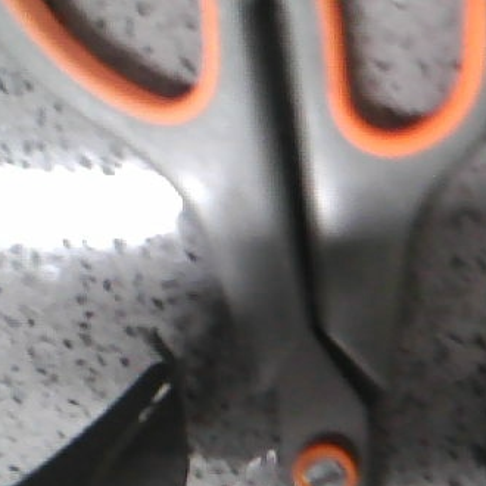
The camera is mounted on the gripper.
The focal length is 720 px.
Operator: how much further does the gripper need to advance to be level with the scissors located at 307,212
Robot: 0.008 meters
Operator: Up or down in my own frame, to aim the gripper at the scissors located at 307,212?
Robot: up
